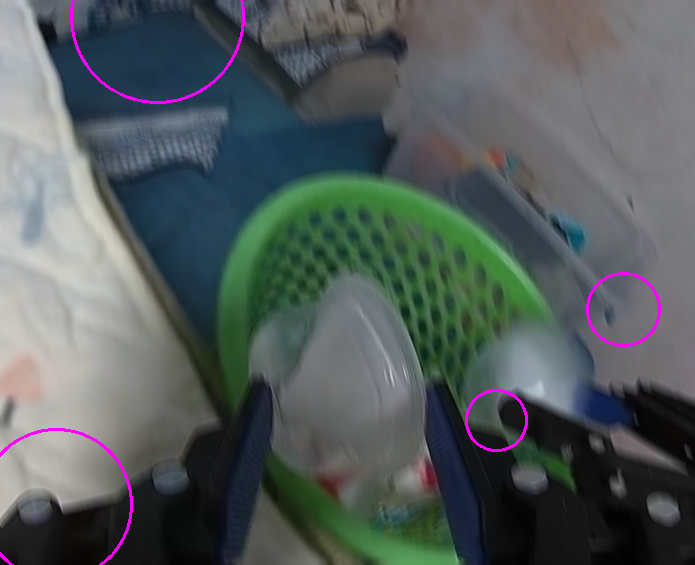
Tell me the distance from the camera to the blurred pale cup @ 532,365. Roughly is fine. Around 22 centimeters
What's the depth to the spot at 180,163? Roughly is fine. Around 69 centimeters
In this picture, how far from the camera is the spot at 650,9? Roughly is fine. Around 57 centimeters
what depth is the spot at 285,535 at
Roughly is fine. Around 18 centimeters
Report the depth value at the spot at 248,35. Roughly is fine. Around 90 centimeters
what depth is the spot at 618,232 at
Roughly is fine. Around 76 centimeters
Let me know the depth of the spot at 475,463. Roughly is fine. Around 8 centimeters
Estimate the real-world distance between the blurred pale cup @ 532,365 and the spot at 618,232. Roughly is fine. Around 69 centimeters
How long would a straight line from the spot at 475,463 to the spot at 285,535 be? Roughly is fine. Around 13 centimeters
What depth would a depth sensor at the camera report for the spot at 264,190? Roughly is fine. Around 74 centimeters
